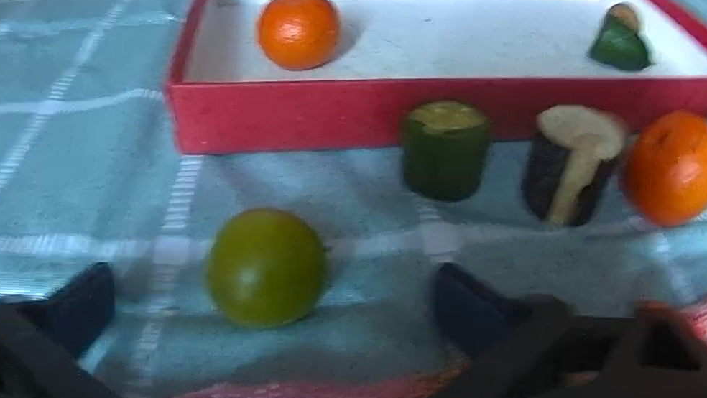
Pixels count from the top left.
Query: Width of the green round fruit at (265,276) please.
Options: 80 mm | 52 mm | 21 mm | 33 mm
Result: 33 mm
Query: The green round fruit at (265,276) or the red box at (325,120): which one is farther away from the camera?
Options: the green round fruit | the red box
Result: the red box
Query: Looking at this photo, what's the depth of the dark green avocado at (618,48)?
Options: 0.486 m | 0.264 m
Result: 0.264 m
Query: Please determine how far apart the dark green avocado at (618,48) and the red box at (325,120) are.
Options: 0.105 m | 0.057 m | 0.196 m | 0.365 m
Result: 0.196 m
